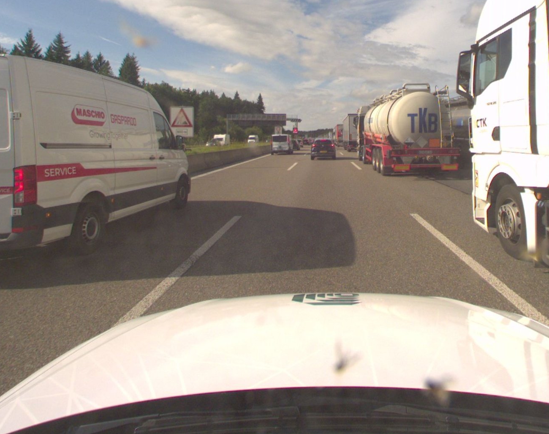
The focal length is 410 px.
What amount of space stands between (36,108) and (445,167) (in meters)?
12.3

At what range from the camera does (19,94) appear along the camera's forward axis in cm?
462

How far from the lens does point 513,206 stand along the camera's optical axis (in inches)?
194

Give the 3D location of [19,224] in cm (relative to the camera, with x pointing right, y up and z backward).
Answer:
(-259, -3, -464)

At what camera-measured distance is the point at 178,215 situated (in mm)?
8888

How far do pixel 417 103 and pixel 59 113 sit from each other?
1169 centimetres

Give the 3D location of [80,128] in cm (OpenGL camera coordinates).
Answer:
(-256, 119, -571)

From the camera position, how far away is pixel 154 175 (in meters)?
7.94

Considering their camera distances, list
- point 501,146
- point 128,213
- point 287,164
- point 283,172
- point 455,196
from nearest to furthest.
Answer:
point 501,146
point 128,213
point 455,196
point 283,172
point 287,164

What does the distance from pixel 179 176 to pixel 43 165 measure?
4.28 metres

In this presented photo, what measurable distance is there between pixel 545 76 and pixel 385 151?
1163 centimetres

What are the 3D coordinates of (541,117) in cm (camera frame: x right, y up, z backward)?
(283, 100, -394)

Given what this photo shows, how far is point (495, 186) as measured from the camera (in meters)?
5.59

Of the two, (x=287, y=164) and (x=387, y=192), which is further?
(x=287, y=164)

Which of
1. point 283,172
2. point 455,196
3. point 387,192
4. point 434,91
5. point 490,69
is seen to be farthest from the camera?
point 283,172

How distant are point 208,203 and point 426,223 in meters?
5.32

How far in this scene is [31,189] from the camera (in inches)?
189

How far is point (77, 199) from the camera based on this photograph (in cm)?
583

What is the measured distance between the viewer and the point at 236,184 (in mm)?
14467

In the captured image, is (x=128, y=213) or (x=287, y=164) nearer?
(x=128, y=213)

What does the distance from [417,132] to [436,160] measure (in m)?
2.38

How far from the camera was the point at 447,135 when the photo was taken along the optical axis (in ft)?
46.9

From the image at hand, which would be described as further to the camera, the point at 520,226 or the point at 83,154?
the point at 83,154
